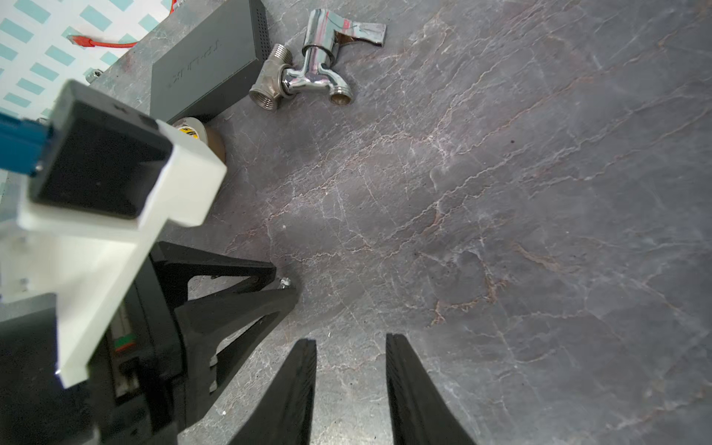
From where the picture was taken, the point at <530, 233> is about 13.8 cm away.
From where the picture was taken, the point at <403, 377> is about 7.7 cm away.
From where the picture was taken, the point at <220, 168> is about 10.3 cm away.
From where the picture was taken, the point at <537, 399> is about 12.2 cm away.
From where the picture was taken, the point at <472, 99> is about 16.7 cm away.
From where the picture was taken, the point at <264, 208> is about 22.3 cm away.
